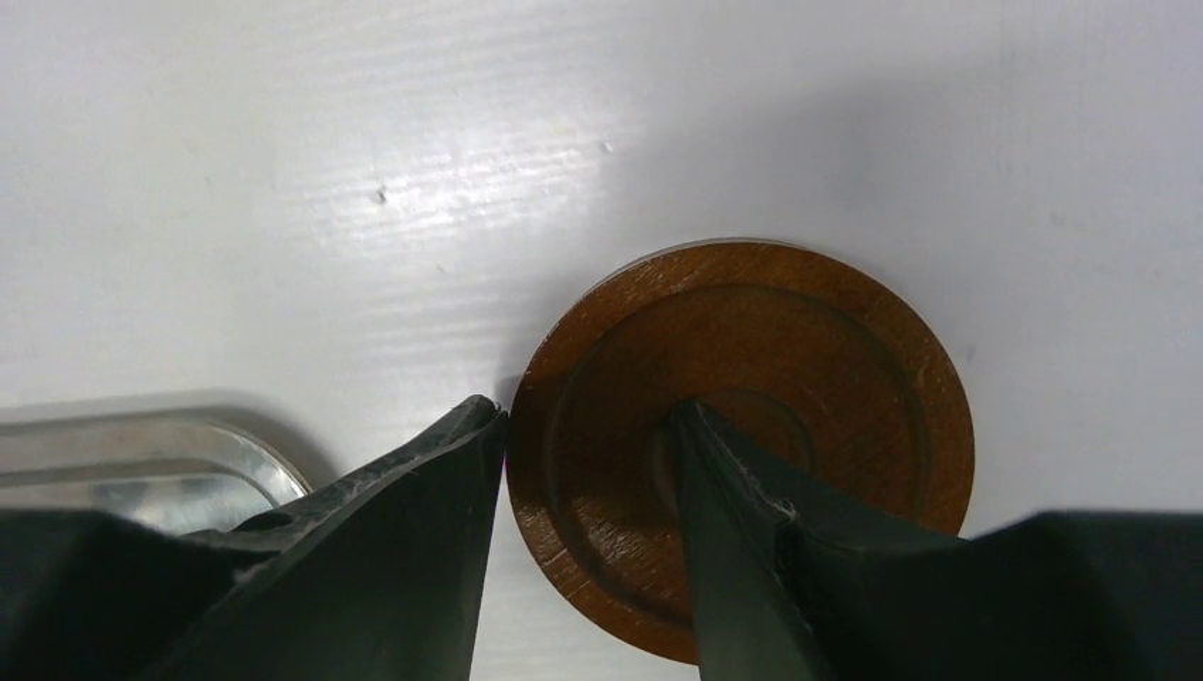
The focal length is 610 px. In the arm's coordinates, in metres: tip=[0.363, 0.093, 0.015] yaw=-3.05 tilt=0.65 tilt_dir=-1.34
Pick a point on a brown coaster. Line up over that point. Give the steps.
Brown coaster: pixel (745, 325)
Going straight down, the gripper lands at: (586, 412)
Gap right in the picture ≈ 0.037 m
Gap up in the picture ≈ 0.023 m
Picture right, in the arm's axes = (cos(yaw), sin(yaw)) = (cos(-3.05), sin(-3.05)) = (-0.996, -0.091)
Picture up, in the arm's axes = (-sin(yaw), cos(yaw)) = (0.091, -0.996)
Move = gap right * picture right + gap up * picture up = 0.037 * (-0.996, -0.091) + 0.023 * (0.091, -0.996) = (-0.035, -0.026) m
New position = tip + move = (0.363, 0.093) + (-0.035, -0.026) = (0.328, 0.067) m
Length of the move = sqrt((-0.035)^2 + (-0.026)^2) = 0.044 m
Lined up to begin with (within 0.02 m)? 0.044 >= 0.02, so no
